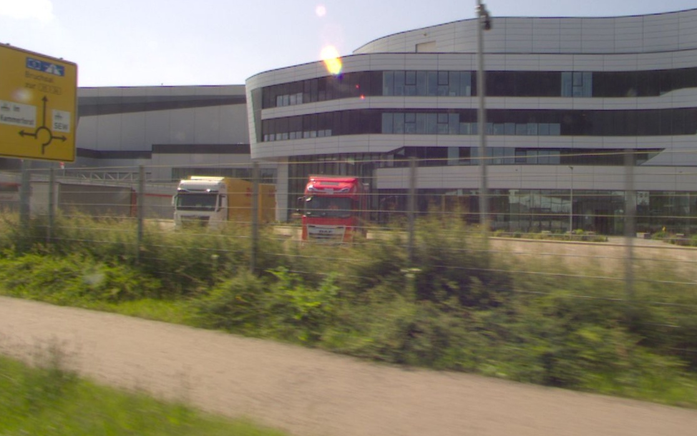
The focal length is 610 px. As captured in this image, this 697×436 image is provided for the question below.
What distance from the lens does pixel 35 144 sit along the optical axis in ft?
46.7

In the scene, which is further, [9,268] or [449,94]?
[449,94]

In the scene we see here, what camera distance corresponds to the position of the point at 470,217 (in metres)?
6.86

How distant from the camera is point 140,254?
33.6 feet

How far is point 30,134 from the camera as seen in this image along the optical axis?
14123 millimetres

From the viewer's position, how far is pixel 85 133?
15118mm

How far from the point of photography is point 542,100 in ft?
211

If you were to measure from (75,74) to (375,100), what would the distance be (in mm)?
53755

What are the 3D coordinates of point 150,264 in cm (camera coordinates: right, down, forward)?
(-309, 69, 998)

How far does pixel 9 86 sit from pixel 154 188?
5929 mm

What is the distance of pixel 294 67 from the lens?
7449 centimetres

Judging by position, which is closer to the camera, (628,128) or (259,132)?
(628,128)

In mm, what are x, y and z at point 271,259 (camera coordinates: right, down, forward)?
(-1054, 552, 8701)

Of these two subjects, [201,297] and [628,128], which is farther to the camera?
[628,128]

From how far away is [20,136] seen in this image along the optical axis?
45.6ft

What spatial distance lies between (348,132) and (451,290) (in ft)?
206

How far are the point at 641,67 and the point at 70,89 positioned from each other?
203 feet

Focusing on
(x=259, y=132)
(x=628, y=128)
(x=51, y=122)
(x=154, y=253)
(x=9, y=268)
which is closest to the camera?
(x=154, y=253)

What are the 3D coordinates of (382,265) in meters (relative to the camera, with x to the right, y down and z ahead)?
(0.44, 0.57, 7.65)

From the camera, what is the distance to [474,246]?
705 centimetres

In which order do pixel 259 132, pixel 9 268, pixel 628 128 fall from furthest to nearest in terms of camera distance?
pixel 259 132, pixel 628 128, pixel 9 268

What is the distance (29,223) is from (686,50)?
65.5 metres

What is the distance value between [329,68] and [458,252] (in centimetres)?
6589
